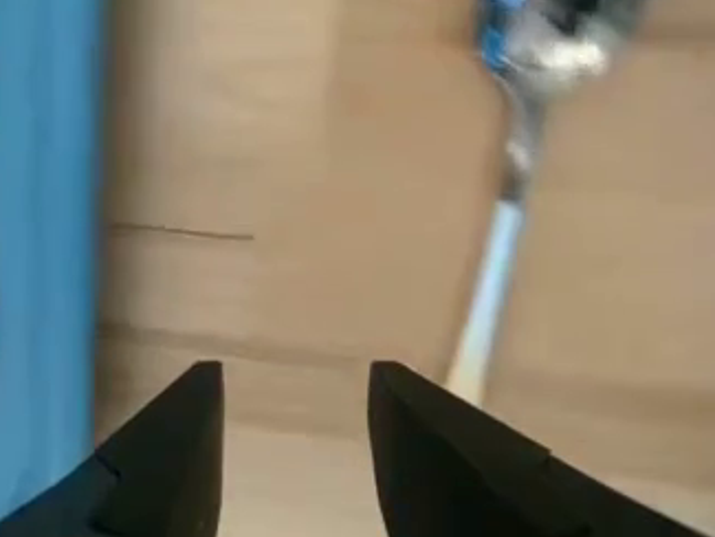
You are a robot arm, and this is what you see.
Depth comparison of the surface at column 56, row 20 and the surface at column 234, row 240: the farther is the surface at column 234, row 240.
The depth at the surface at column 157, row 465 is 3 inches.
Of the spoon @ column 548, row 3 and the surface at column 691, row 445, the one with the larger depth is the surface at column 691, row 445.
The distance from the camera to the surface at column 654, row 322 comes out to 7 inches.
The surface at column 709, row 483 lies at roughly 7 inches from the camera.
